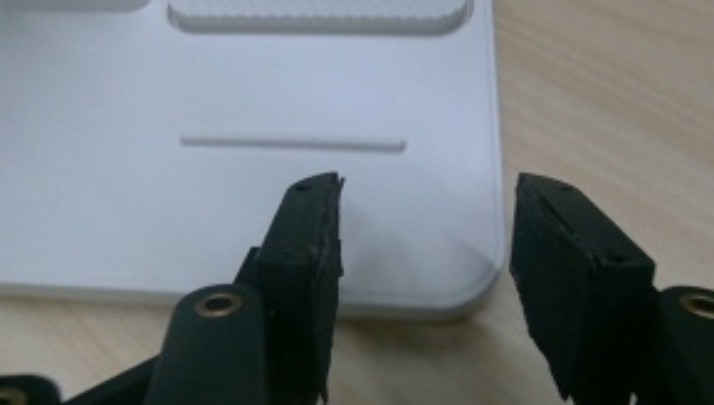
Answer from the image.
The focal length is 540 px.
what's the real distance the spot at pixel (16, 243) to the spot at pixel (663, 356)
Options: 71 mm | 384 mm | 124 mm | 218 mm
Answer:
124 mm
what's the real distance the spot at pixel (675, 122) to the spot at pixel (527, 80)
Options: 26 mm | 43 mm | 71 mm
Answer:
43 mm
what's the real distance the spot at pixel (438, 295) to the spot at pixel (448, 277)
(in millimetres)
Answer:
7 mm
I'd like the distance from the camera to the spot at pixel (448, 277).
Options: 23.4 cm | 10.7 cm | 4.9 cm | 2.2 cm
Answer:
10.7 cm
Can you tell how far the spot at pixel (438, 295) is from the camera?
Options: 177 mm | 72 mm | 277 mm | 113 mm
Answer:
113 mm
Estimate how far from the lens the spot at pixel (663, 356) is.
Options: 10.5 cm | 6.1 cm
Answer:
6.1 cm
